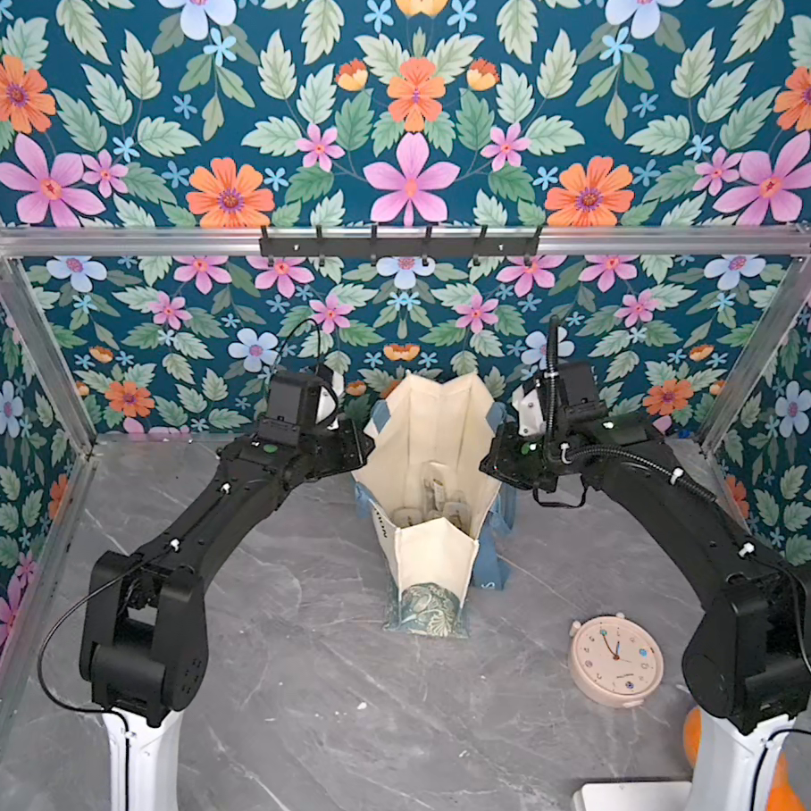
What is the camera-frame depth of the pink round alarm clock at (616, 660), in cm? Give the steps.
Actual size ≈ 13.3 cm
Edges: (616, 614), (616, 706)
Size in pixels = 706 - 614 = 92 px
Focal length ≈ 650 px
Distance = focal length * actual size / size in pixels = 650 * 13.3 / 92 = 94.0 cm
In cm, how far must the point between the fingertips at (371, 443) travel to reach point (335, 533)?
21.2
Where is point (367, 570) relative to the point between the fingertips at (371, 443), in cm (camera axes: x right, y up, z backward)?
-0.5, -19.6, -10.5
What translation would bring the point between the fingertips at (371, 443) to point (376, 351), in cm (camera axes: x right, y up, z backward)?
1.1, 17.3, -17.7
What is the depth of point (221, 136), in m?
0.85
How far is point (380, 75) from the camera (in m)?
0.79
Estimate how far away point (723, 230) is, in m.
0.95
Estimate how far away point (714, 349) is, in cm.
111.5
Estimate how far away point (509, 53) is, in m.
0.77
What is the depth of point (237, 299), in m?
1.05
